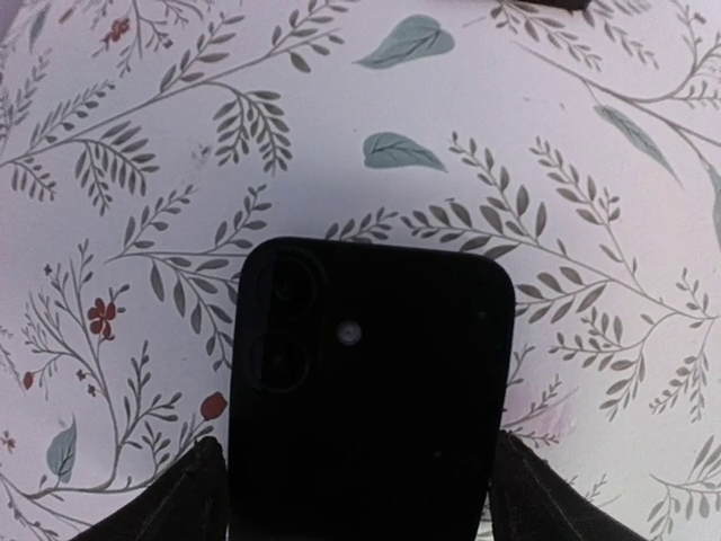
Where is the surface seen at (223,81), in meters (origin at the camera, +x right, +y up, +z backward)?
(-0.043, 0.059, -0.110)

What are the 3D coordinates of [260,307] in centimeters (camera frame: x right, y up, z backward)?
(-2.4, -1.0, -9.2)

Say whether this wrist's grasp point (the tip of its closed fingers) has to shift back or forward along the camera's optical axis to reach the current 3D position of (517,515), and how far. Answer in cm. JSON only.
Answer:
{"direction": "back", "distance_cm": 1.9}

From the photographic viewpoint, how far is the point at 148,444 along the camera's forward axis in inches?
3.97

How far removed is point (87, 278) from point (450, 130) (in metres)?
0.125

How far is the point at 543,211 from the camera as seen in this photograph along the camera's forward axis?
10.0 centimetres

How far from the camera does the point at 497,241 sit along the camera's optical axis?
100mm

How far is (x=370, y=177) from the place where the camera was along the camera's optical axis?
10.3 centimetres

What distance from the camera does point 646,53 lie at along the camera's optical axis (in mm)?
102

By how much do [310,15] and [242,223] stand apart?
0.243ft

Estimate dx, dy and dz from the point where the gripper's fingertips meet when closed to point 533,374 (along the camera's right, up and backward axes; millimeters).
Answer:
(48, 21, -2)

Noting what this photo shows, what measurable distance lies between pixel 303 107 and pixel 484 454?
108 mm

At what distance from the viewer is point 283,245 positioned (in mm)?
95

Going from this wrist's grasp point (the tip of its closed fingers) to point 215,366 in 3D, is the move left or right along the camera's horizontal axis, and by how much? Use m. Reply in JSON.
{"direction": "left", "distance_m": 0.040}

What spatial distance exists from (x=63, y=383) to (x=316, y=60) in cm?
14.0

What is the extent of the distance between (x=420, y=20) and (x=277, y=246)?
0.086 metres

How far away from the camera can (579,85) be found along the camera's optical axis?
0.102 m

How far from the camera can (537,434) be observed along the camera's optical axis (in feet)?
0.309

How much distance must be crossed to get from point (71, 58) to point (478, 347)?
0.189m

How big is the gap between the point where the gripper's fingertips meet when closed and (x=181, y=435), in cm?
5.4

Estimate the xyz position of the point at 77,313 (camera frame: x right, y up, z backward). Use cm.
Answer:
(-9.5, -1.7, -10.6)

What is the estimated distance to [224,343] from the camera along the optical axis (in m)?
0.102
